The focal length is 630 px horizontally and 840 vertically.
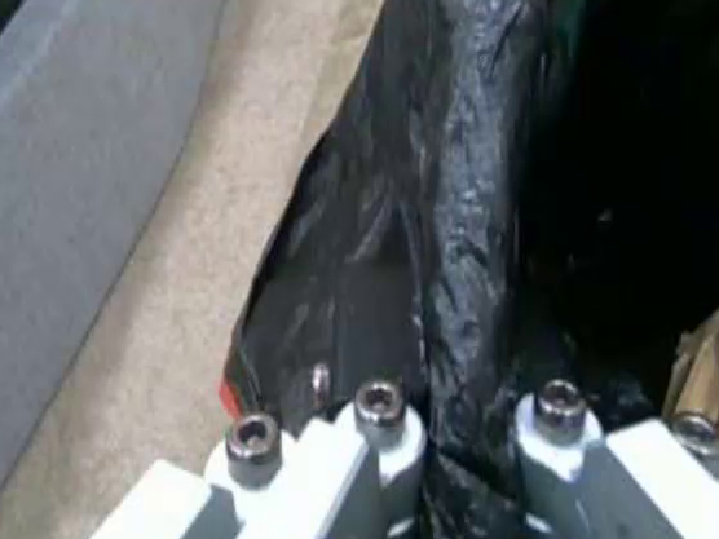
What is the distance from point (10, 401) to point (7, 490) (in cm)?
5.3

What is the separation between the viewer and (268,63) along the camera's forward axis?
697 mm

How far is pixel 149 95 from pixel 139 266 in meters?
0.121

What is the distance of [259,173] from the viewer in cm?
60.9

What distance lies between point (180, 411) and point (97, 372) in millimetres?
88

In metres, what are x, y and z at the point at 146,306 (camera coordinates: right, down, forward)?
(-0.184, 0.024, 0.550)

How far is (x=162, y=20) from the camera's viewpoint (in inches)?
24.03

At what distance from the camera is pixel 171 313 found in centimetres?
54.1

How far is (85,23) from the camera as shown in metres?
0.506

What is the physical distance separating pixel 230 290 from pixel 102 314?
0.117 m

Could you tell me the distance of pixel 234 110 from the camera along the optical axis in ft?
2.184

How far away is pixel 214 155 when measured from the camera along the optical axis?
0.635m

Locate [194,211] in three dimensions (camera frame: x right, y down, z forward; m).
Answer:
(-0.156, -0.042, 0.601)

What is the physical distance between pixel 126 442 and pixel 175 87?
0.278 metres

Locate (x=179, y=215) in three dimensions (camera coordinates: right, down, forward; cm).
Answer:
(-17.1, -3.9, 60.1)

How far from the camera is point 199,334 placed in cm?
52.3

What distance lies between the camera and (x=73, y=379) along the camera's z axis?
20.70 inches

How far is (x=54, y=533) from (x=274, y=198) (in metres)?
0.272
